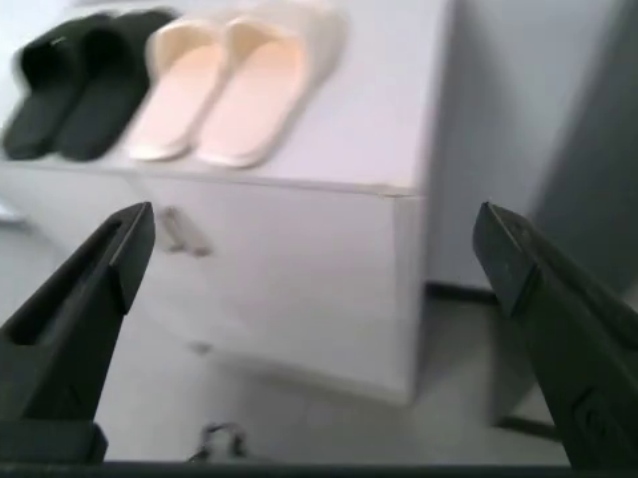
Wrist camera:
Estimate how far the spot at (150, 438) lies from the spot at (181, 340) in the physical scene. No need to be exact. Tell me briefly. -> Somewhere around 10 inches.
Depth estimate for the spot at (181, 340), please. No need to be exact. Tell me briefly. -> Roughly 45 inches.
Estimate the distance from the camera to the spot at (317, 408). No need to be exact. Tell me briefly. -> Close to 41 inches.
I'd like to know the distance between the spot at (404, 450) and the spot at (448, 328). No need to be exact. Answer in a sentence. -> It comes to 12 inches.
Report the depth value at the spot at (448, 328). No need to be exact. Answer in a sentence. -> The spot at (448, 328) sits about 42 inches away.
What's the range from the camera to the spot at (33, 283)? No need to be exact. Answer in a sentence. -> Its depth is about 49 inches.
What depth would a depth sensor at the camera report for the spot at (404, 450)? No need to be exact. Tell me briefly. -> 39 inches or so.
